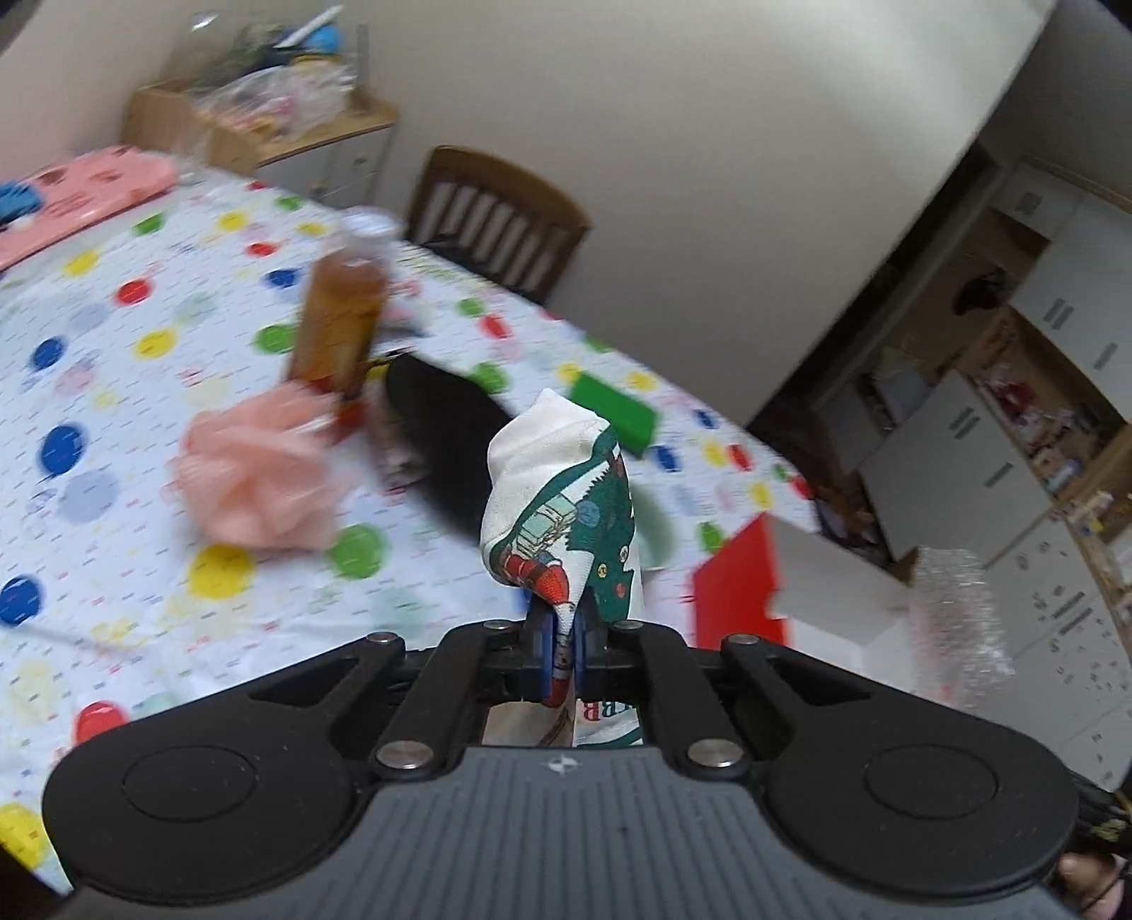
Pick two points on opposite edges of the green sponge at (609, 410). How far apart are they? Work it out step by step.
Real size: about 9.9 cm
Edge pixels: (572, 386), (652, 437)
Size in the image = sqrt((652 - 572)^2 + (437 - 386)^2) = 95 px
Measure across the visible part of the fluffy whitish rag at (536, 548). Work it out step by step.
Real size: about 4.1 cm
Edge pixels: (482, 556), (633, 536)
Size in the image = sqrt((633 - 482)^2 + (556 - 536)^2) = 152 px
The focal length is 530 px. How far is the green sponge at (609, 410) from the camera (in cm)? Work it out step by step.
Distance from the camera = focal length * real size / size in the image = 530 * 9.9 / 95 = 55.2 cm
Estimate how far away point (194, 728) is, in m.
0.053
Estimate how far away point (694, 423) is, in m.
0.682
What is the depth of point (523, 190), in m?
1.101
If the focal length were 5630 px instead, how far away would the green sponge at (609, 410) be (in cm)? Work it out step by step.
Distance from the camera = focal length * real size / size in the image = 5630 * 9.9 / 95 = 586.7 cm
